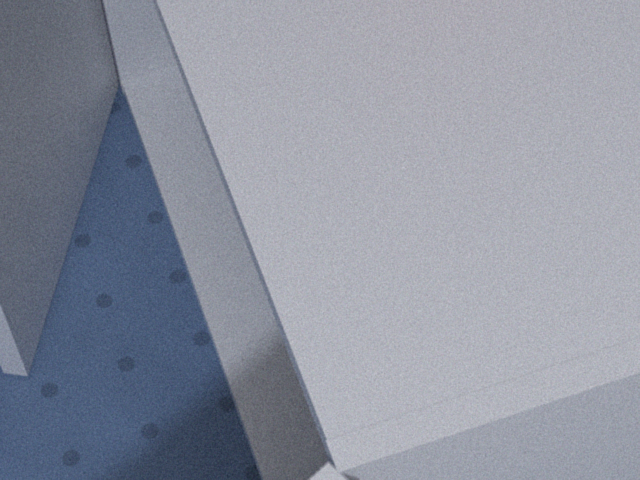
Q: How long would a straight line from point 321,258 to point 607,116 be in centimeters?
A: 12.4
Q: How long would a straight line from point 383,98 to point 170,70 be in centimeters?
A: 39.8
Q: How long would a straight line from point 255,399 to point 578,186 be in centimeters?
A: 32.0
